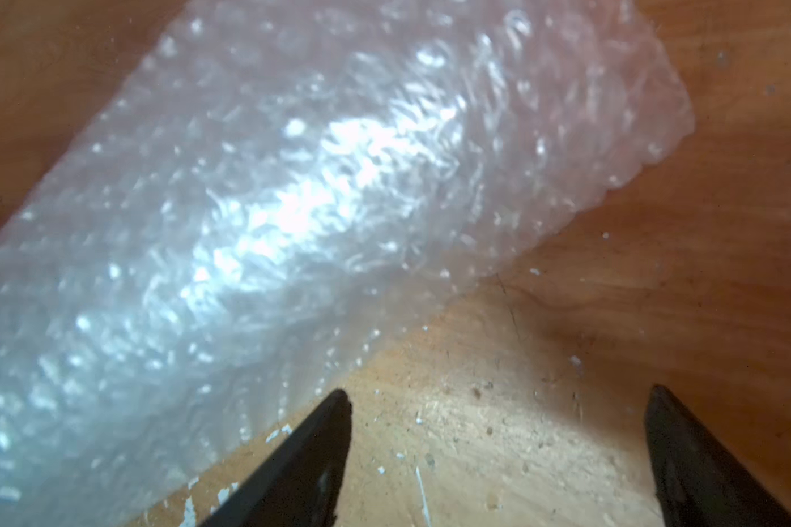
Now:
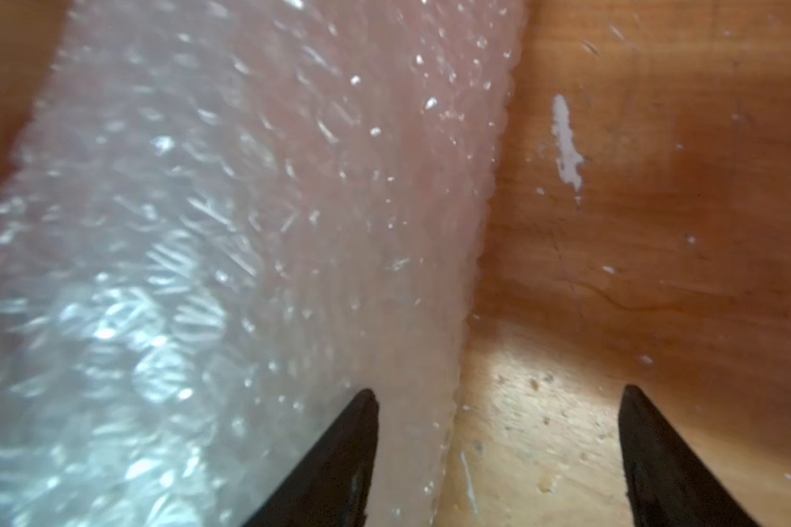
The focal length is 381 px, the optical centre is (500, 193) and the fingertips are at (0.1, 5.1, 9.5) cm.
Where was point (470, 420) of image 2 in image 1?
[422, 433]
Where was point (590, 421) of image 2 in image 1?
[529, 430]
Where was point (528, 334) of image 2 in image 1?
[469, 341]
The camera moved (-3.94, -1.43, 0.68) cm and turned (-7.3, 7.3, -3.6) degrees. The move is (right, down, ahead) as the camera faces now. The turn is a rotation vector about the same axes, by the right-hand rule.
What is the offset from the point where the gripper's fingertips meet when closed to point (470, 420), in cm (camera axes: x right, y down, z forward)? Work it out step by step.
Match in image 1: (422, 433)
Lens distortion: small
Corrected for the turn = (422, 433) rotated by (7.3, -7.3, 3.6) degrees = (364, 370)
Shift in x = 364 - 470 = -106 px
Pixels from centre = 364 - 500 = -136 px
Depth = (focal length * move right - pixels from centre * move ahead) / shift = (381 * (-3.94) - (-136) * 0.68) / (-106) = (-1501.14 - (-92.48)) / (-106) = -1408.66 / (-106) = 13.3 cm
Right of the camera ≈ -1.1 cm
Down from the camera ≈ 7.4 cm
From the fingertips = (right, down, depth) - fingertips = (-1.1, 7.4, 13.3) - (0.1, 5.1, 9.5) = (-1.2, 2.3, 3.8) cm
Would closing now pinch that exact spot? no
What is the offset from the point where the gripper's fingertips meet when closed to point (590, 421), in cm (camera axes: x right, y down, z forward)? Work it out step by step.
Match in image 1: (529, 430)
Lens distortion: small
Corrected for the turn = (529, 430) rotated by (7.3, -7.3, 3.6) degrees = (468, 367)
Shift in x = 468 - 590 = -122 px
Pixels from centre = 468 - 500 = -32 px
Depth = (focal length * move right - pixels from centre * move ahead) / shift = (381 * (-3.94) - (-32) * 0.68) / (-122) = (-1501.14 - (-21.76)) / (-122) = -1479.38 / (-122) = 12.1 cm
Right of the camera ≈ 2.9 cm
Down from the camera ≈ 6.8 cm
From the fingertips = (right, down, depth) - fingertips = (2.9, 6.8, 12.1) - (0.1, 5.1, 9.5) = (2.8, 1.7, 2.6) cm
Would closing now pinch that exact spot? no
